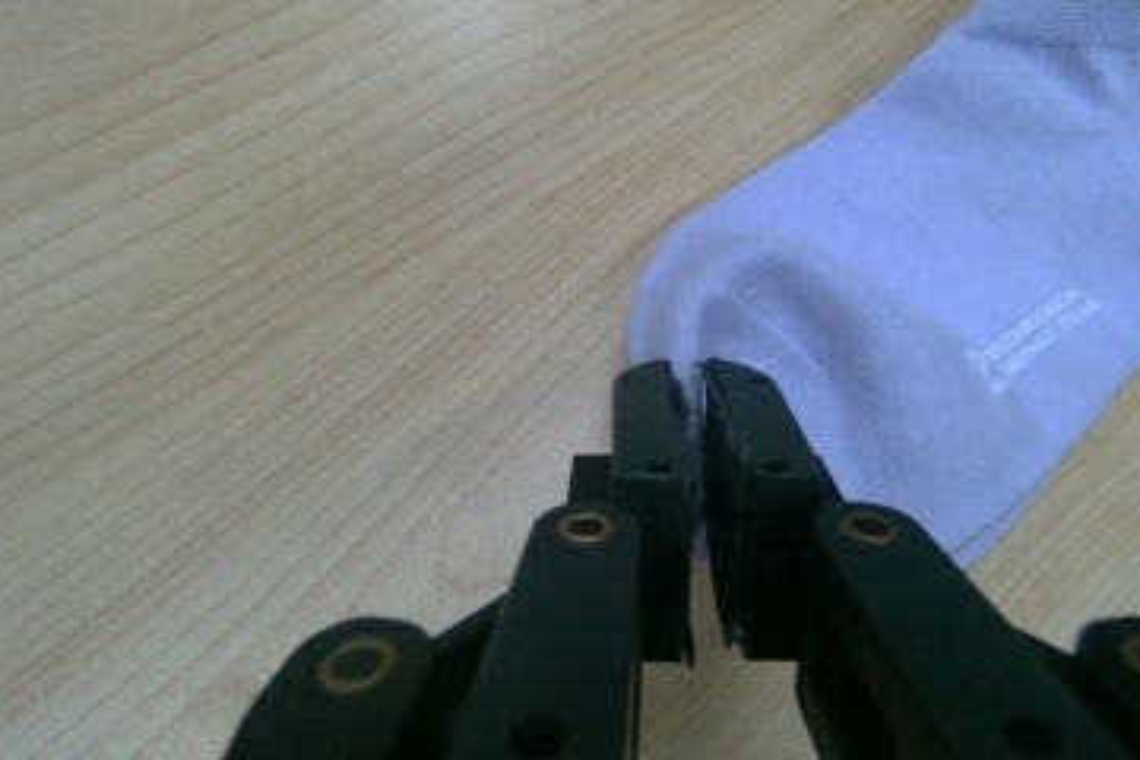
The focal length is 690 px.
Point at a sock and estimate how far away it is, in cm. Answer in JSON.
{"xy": [951, 270], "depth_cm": 14.1}
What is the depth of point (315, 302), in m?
0.134
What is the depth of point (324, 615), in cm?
11.3
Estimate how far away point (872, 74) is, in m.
0.173
